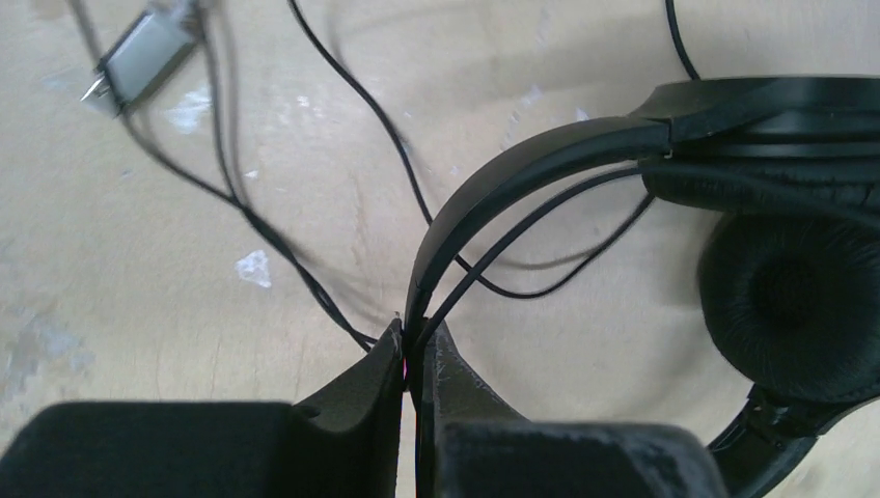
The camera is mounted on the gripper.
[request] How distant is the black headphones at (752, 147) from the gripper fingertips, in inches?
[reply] 4.2 in
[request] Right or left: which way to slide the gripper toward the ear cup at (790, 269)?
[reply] Right
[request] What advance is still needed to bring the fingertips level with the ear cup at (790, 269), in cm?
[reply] 1.3 cm
